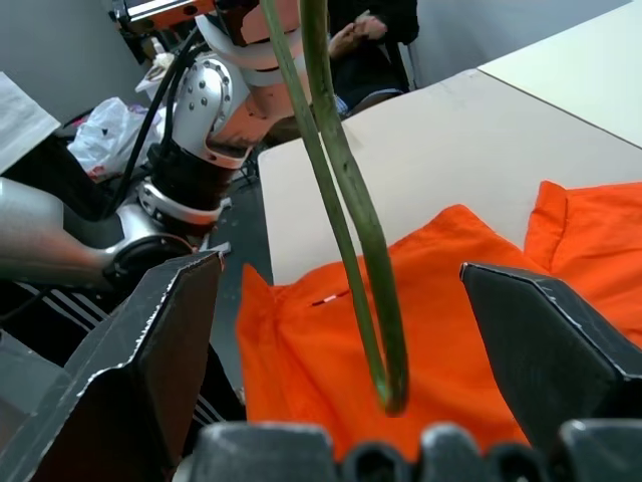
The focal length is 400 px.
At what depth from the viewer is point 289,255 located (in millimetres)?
446

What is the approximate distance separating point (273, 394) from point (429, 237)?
186mm

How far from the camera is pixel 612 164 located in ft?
1.236

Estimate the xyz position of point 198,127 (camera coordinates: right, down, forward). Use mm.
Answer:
(-80, -74, 263)

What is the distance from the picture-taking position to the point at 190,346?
0.250 feet

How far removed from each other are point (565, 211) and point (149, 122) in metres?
0.337

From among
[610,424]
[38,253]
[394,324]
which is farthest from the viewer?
[38,253]

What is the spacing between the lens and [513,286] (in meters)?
0.081

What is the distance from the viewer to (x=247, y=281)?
1.175 feet

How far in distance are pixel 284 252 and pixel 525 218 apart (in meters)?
0.246

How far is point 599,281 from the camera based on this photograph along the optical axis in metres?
0.269

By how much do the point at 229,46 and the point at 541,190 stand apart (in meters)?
0.295

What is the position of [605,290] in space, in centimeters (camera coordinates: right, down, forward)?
(18.8, 3.4, 26.2)

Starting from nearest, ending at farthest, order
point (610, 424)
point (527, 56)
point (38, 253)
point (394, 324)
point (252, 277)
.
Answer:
point (610, 424) → point (394, 324) → point (38, 253) → point (252, 277) → point (527, 56)

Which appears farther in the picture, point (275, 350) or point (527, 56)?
point (527, 56)

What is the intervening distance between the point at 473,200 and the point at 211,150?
0.268 metres

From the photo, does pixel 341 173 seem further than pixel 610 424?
Yes

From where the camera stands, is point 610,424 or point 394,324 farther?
point 394,324

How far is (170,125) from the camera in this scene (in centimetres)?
27.4

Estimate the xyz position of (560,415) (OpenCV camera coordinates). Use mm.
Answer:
(40, 30, 67)

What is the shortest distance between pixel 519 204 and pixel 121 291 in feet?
1.162

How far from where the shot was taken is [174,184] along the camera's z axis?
288 mm

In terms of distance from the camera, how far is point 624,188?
13.35 inches
